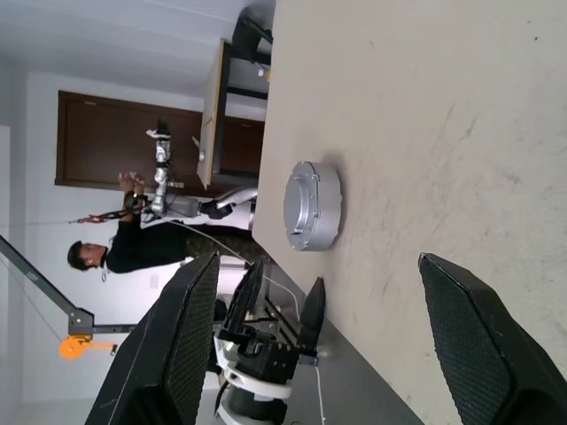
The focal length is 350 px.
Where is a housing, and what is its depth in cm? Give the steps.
Location: (312, 205)
Opposite edges: (314, 162), (314, 251)
Span in pixels = 251 − 162 = 89 px
Physical span ≈ 8.9 cm
Distance from the camera = focal length × physical span / span in pixels = 350 × 8.9 / 89 = 35.0 cm
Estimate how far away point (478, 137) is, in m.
0.187
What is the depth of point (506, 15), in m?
0.176
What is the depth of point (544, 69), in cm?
15.6
